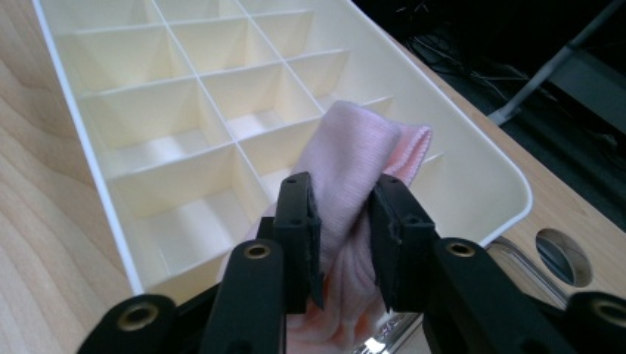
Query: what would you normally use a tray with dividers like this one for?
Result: it's for keeping small items sorted and organised in separate compartments.
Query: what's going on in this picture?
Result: a black gripper is holding a folded pink cloth over a cream-coloured tray with compartments, on a light wooden table.
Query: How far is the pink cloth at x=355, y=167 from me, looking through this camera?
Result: Approximately 3.6 inches.
